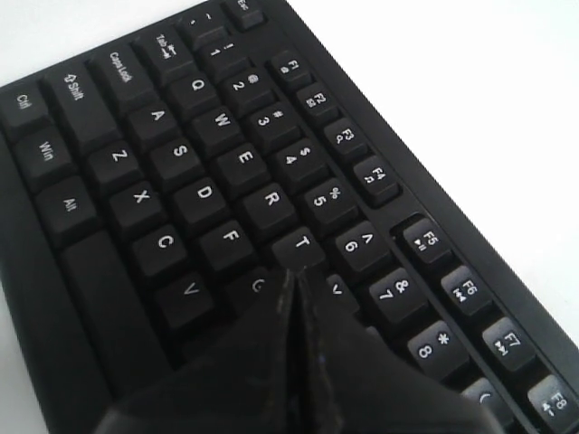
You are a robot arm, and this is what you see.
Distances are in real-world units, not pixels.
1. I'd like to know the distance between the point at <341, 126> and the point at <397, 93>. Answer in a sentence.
The distance from the point at <341, 126> to the point at <397, 93> is 5.1 centimeters.
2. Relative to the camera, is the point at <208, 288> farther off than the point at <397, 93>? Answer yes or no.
No.
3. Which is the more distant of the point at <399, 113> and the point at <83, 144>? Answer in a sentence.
Of the point at <399, 113> and the point at <83, 144>, the more distant from the viewpoint is the point at <399, 113>.
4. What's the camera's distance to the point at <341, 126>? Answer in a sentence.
In camera coordinates, the point at <341, 126> has a depth of 16.5 centimeters.
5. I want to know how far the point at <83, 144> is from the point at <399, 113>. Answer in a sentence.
Going straight from the point at <83, 144> to the point at <399, 113> covers 12.8 centimeters.
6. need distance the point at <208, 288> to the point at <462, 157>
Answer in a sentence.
The Euclidean distance from the point at <208, 288> to the point at <462, 157> measures 11.7 centimeters.
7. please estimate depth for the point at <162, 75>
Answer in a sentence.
Relative to the camera, the point at <162, 75> sits at a depth of 17.5 centimeters.
